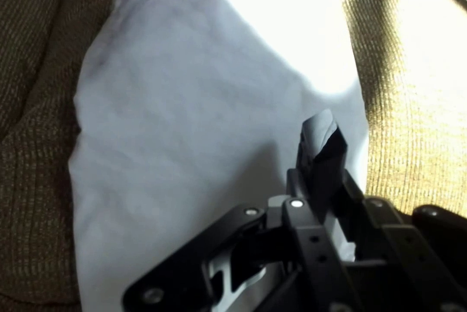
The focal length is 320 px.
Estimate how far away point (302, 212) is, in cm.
11.9
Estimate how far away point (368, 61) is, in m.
0.247
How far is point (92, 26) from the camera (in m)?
0.259
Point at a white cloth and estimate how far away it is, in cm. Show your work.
Location: (210, 73)
Edge pixels: (70, 159), (367, 137)
Size in pixels = sqrt((367 - 70)**2 + (159 - 137)**2) = 298 px
Actual size ~ 18.7 cm
Distance = focal length * actual size / size in pixels = 320 * 18.7 / 298 = 20.1 cm
